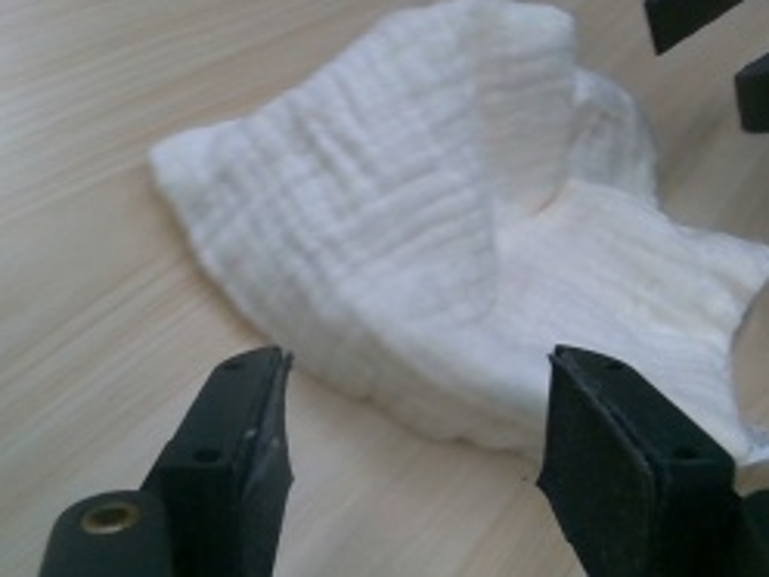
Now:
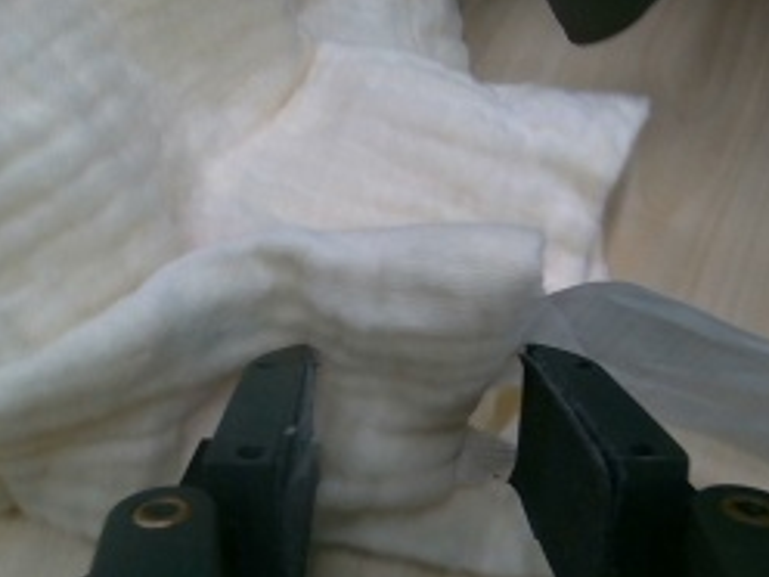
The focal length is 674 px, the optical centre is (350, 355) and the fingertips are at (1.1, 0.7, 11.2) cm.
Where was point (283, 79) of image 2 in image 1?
[547, 193]
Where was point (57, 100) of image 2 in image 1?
[464, 174]
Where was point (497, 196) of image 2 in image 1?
[677, 287]
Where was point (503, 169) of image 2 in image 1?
[684, 271]
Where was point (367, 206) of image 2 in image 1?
[591, 278]
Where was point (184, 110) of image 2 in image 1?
[494, 197]
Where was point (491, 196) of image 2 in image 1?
[672, 286]
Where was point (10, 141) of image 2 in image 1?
[444, 188]
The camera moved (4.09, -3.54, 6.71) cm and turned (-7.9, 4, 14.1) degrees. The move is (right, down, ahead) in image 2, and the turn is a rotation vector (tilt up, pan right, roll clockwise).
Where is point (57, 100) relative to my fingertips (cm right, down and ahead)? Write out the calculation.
Match in image 1: (464, 174)
Lens distortion: small
Corrected for the turn = (464, 174) rotated by (7.9, -4, -14.1) degrees = (360, 54)
Disparity in x = 360 - 57 = 303 px
Pixels from centre = 360 - 350 = 10 px
Depth = (focal length * move right - pixels from centre * move ahead) / disparity = (674 * 4.09 - 10 * 6.71) / 303 = (2756.66 - 67.1) / 303 = 2689.56 / 303 = 8.9 cm
Right of the camera = (x - centre x) * depth / focal length = (57 - 350) * 8.9 / 674 = -3.9 cm
Down from the camera = (y - centre y) * depth / focal length = (100 - 355) * 8.9 / 674 = -3.4 cm
From the fingertips = (right, down, depth) - fingertips = (-3.9, -3.4, 8.9) - (1.1, 0.7, 11.2) = (-5.0, -4.1, -2.3) cm
Between the fingers? no
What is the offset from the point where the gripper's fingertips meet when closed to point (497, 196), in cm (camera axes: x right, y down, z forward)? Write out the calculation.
Match in image 1: (677, 287)
Lens distortion: small
Corrected for the turn = (677, 287) rotated by (7.9, -4, -14.1) degrees = (593, 123)
Disparity in x = 593 - 497 = 96 px
Pixels from centre = 593 - 350 = 243 px
Depth = (focal length * move right - pixels from centre * move ahead) / disparity = (674 * 4.09 - 243 * 6.71) / 96 = (2756.66 - 1630.53) / 96 = 1126.13 / 96 = 11.7 cm
Right of the camera = (x - centre x) * depth / focal length = (497 - 350) * 11.7 / 674 = 2.6 cm
Down from the camera = (y - centre y) * depth / focal length = (196 - 355) * 11.7 / 674 = -2.8 cm
From the fingertips = (right, down, depth) - fingertips = (2.6, -2.8, 11.7) - (1.1, 0.7, 11.2) = (1.5, -3.5, 0.5) cm
Between the fingers? no
